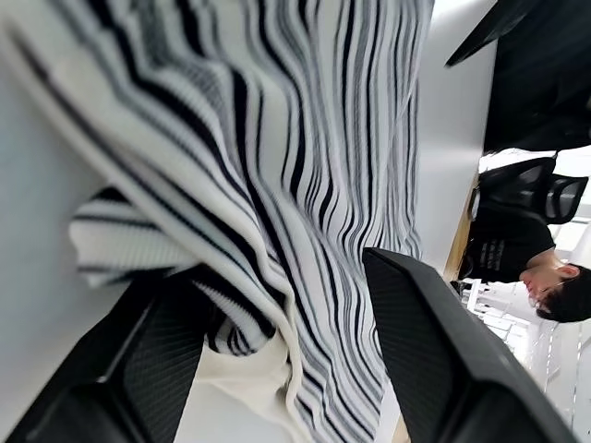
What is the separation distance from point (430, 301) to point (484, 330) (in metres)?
0.011

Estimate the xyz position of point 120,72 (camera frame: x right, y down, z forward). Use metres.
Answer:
(-0.039, -0.037, 0.063)

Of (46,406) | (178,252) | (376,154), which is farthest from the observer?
(376,154)

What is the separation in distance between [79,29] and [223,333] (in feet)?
0.257

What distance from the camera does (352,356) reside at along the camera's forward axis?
0.180 m

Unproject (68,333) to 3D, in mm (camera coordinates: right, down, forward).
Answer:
(-55, 24, 69)

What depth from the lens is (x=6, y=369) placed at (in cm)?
6.2

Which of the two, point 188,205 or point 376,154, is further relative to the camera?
point 376,154

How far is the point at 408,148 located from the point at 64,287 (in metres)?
0.230

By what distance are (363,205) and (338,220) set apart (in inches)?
1.13

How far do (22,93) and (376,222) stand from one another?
16.2cm

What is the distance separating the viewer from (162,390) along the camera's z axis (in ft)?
0.211

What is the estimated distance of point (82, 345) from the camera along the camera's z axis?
0.184 ft

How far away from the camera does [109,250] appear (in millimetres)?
65

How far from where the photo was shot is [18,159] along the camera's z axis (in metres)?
0.059

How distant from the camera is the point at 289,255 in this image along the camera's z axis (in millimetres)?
103

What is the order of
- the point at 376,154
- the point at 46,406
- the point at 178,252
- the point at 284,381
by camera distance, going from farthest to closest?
the point at 376,154
the point at 284,381
the point at 178,252
the point at 46,406

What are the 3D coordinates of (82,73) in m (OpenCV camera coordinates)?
(-0.045, -0.035, 0.059)

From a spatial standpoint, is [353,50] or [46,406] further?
[353,50]

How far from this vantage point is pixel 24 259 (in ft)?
0.204

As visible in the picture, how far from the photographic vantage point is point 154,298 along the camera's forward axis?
6.4 centimetres

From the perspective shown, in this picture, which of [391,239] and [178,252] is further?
[391,239]
